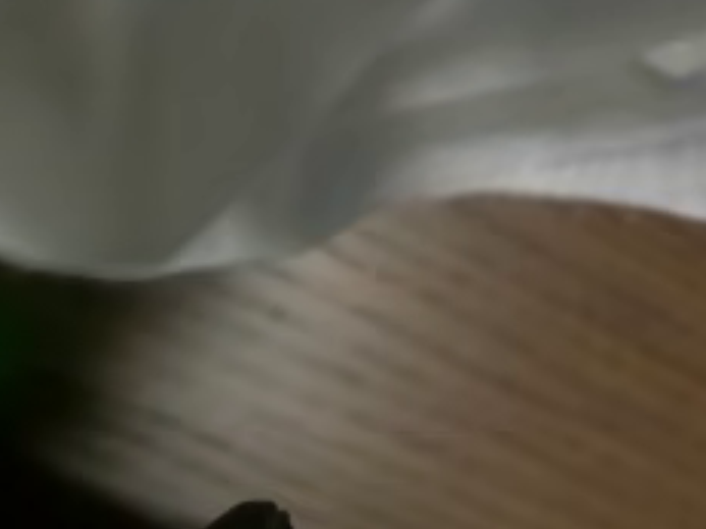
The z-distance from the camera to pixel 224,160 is 14.4 cm.
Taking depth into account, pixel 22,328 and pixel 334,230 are 4.9 cm apart.
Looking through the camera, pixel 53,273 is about 15.7 cm away.
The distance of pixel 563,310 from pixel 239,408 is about 5.4 cm.
